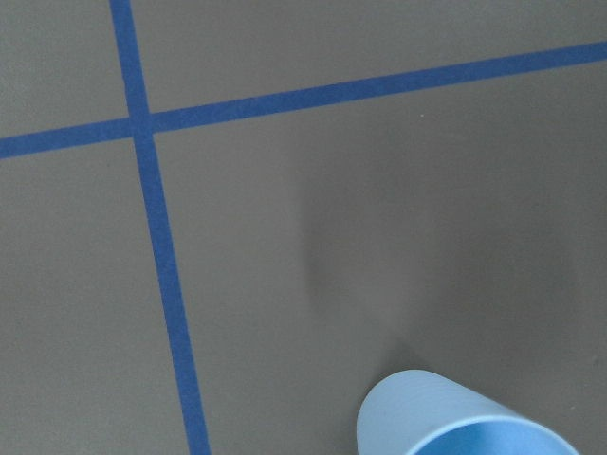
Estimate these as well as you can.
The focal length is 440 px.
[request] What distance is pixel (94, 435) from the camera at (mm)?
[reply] Measured from the camera, pixel (94, 435) is 217 mm away.
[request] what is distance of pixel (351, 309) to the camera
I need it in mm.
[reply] In camera coordinates, pixel (351, 309) has a depth of 225 mm.
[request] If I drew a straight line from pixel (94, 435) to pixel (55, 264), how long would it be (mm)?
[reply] A string stretched from pixel (94, 435) to pixel (55, 264) would measure 87 mm.
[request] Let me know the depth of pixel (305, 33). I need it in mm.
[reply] Looking through the camera, pixel (305, 33) is about 224 mm away.
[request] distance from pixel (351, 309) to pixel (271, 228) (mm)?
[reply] The distance from pixel (351, 309) to pixel (271, 228) is 58 mm.
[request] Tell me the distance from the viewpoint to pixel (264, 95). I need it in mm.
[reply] The distance between the camera and pixel (264, 95) comes out to 223 mm.
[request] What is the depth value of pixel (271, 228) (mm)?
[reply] Pixel (271, 228) sits 222 mm from the camera.
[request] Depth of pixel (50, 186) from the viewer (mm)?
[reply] The depth of pixel (50, 186) is 217 mm.
